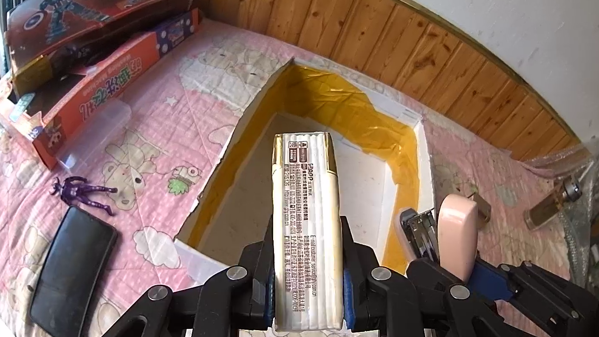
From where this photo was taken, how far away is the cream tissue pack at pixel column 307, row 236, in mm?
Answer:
About 85 mm from the camera.
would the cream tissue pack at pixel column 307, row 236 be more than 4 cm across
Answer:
No
